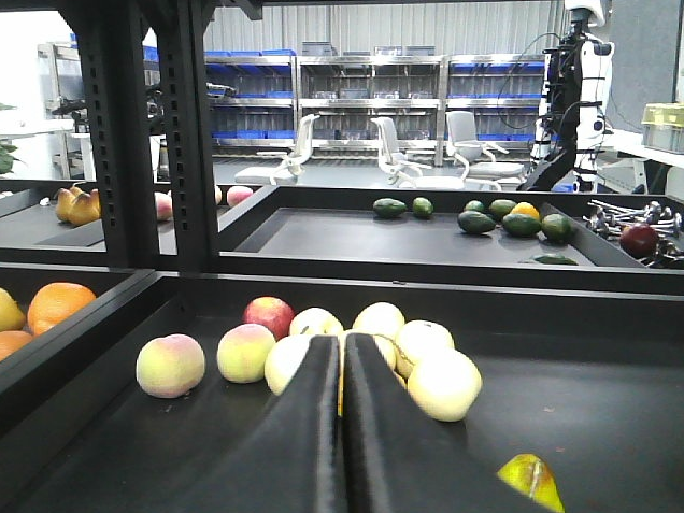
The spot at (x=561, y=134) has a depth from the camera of 233.4 cm.
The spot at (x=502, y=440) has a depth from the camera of 58.2 cm.
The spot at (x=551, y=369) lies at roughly 72.9 cm from the camera.
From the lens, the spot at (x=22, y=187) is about 175.1 cm away.
